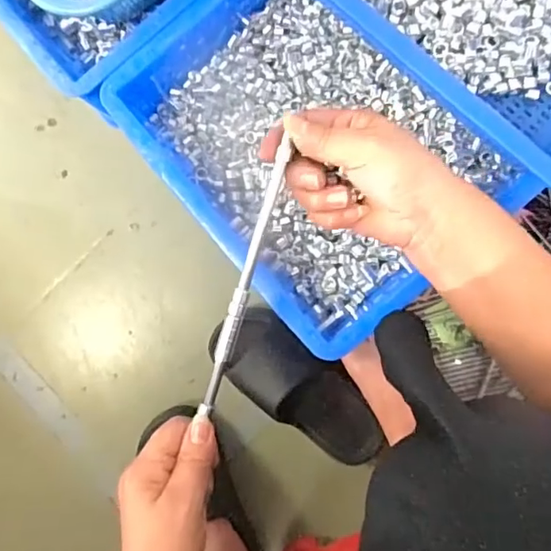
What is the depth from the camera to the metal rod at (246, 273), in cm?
36.1
